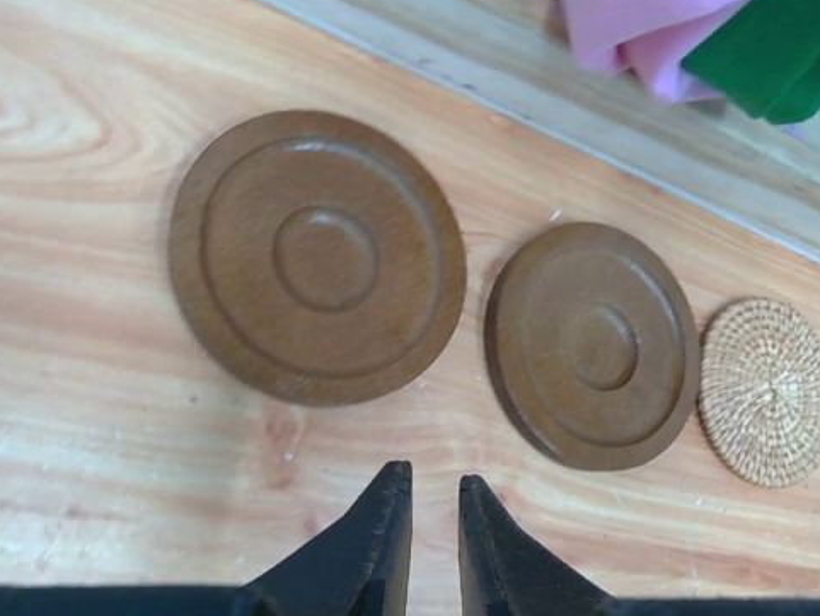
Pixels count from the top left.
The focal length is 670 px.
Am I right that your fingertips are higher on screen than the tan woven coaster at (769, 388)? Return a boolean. false
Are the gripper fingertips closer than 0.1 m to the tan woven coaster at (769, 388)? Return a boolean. false
